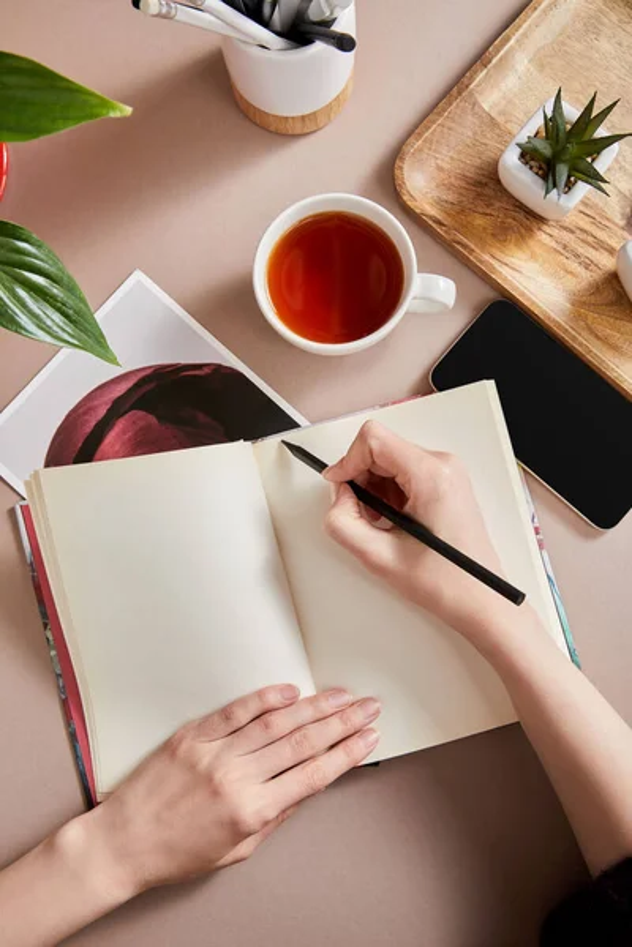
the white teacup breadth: 3.6 inches
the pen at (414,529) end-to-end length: 6.3 inches
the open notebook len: 11.2 inches
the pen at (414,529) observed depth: 27.2 inches
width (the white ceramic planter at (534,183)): 2.1 inches
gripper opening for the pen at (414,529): 0.3 inches
